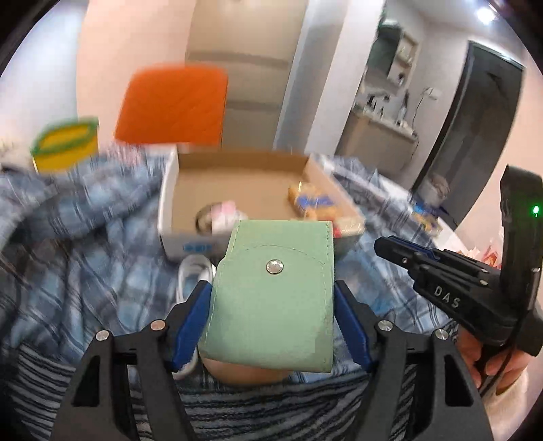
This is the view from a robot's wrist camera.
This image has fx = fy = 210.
Q: i need the depth for the mint-green pouch seen at (x=271, y=291)
(Unit: centimeters)
A: approx. 10.8 cm
Q: From this vantage point, how far off is the yellow-blue packet seen at (x=313, y=201), in centimeters?
A: approx. 29.5 cm
Q: Need to know the nearer one: the spot at (x=244, y=91) or the spot at (x=193, y=204).
A: the spot at (x=193, y=204)
Q: How far into the scene is the spot at (x=270, y=118), counting from the camera, in centimeters?
A: approx. 99.2 cm
Q: Now determine: the spot at (x=346, y=280) or the spot at (x=172, y=254), which is farther from the camera?
A: the spot at (x=346, y=280)
Q: From this vantage point, how far off is the spot at (x=409, y=177), in centimeters?
A: approx. 166.7 cm
Q: Say the depth of the spot at (x=209, y=378). (Unit: centimeters)
A: approx. 11.9 cm
